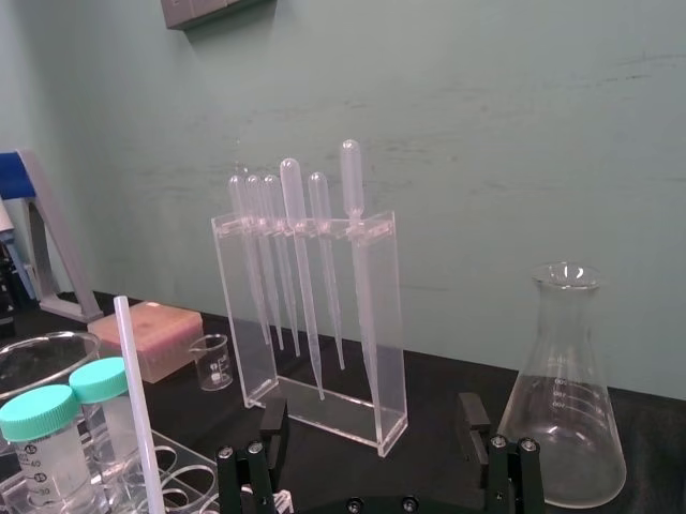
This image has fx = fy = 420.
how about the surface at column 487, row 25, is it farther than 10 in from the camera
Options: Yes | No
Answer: Yes
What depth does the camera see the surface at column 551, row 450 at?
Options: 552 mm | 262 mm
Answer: 262 mm
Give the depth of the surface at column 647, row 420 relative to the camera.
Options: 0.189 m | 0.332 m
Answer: 0.332 m
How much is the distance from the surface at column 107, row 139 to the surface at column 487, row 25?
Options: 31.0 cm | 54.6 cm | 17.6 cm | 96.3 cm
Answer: 96.3 cm
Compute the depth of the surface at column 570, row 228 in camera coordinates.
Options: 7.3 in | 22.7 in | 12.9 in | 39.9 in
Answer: 22.7 in
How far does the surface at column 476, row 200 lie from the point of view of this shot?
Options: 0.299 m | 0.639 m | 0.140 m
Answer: 0.639 m
